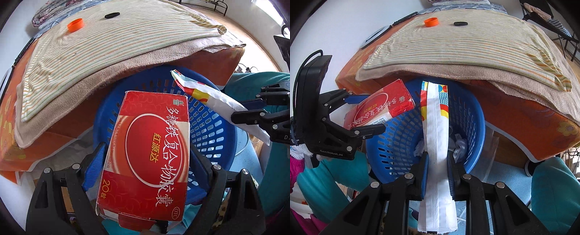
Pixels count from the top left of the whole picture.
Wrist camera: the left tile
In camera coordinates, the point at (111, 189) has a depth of 2.7 inches.
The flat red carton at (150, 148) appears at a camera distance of 3.5 inches.
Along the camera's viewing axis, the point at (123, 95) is 8.4 inches out.
